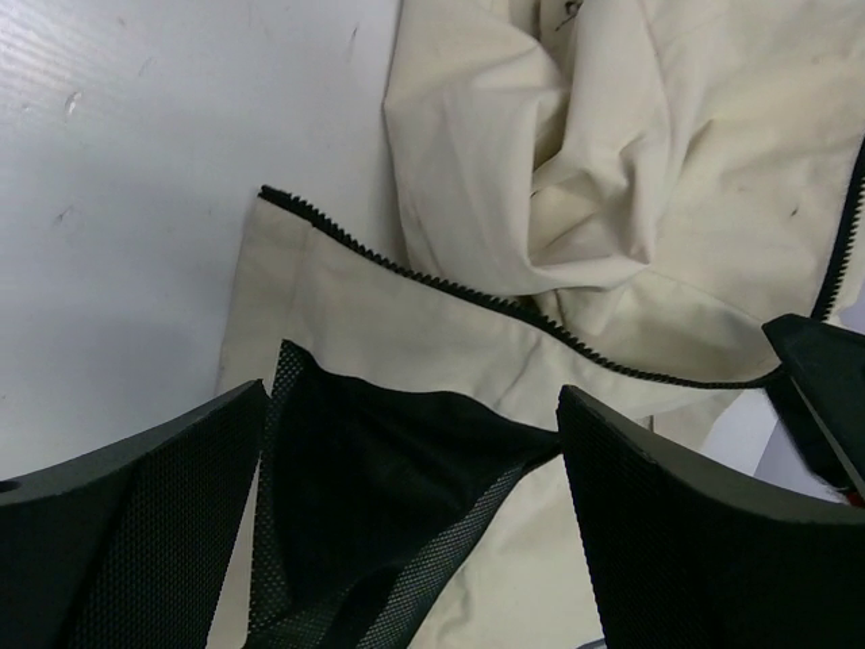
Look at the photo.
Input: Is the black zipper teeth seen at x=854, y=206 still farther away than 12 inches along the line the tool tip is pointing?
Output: no
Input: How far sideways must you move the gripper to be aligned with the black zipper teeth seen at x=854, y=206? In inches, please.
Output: right 8.1 inches
